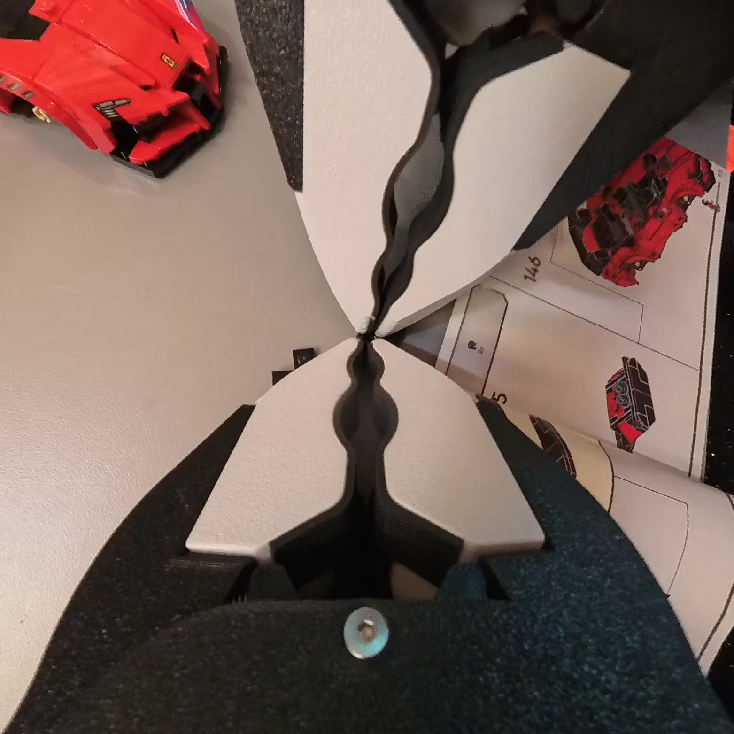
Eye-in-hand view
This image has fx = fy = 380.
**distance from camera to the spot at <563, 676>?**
0.046 meters.

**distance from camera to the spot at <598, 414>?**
0.159 meters.

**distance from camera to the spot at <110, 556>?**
0.063 meters.

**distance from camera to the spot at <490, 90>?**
0.076 meters.

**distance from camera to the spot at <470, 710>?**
0.043 meters.

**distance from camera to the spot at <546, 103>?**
0.076 meters.

